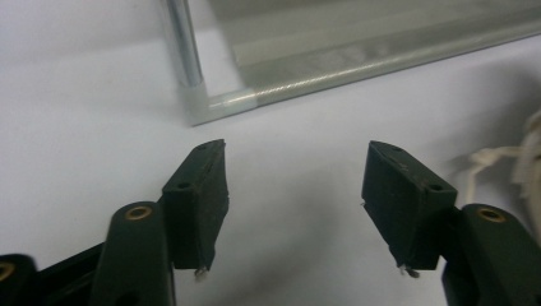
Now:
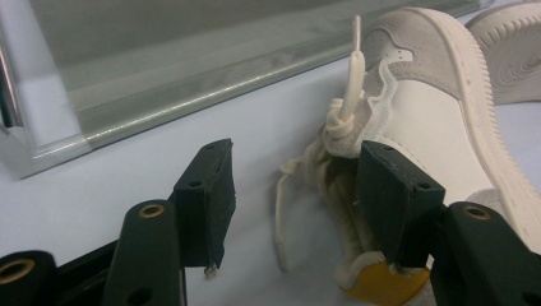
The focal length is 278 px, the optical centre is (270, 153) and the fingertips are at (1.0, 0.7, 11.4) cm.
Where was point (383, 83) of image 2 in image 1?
out of view
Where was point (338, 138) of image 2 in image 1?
out of view
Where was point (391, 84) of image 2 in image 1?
out of view
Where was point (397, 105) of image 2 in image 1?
out of view
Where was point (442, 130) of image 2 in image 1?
out of view
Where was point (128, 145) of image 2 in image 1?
[292, 106]
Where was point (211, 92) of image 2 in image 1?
[375, 62]
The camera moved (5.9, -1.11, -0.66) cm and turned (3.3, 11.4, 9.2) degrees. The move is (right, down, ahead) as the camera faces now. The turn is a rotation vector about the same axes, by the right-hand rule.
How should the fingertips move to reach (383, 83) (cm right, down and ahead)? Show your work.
Match in image 1: out of view, so can't triangulate
Depth by eye ≈ 12.8 cm
Right of the camera = (x − centre x) × depth ÷ focal length = (383 − 270) × 12.8 ÷ 278 = 5.2 cm
Down from the camera = (y − centre y) × depth ÷ focal length = (83 − 153) × 12.8 ÷ 278 = -3.2 cm
Offset = (right, down, depth) − fingertips = (5.2, -3.2, 12.8) − (1.0, 0.7, 11.4) = (4.2, -3.9, 1.4) cm
Between the fingers? no
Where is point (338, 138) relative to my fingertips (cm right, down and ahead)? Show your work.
Match in image 1: out of view, so can't triangulate
Depth by eye ≈ 11.3 cm
Right of the camera = (x − centre x) × depth ÷ focal length = (338 − 270) × 11.3 ÷ 278 = 2.8 cm
Down from the camera = (y − centre y) × depth ÷ focal length = (138 − 153) × 11.3 ÷ 278 = -0.6 cm
Offset = (right, down, depth) − fingertips = (2.8, -0.6, 11.3) − (1.0, 0.7, 11.4) = (1.8, -1.3, -0.1) cm
Between the fingers? maybe
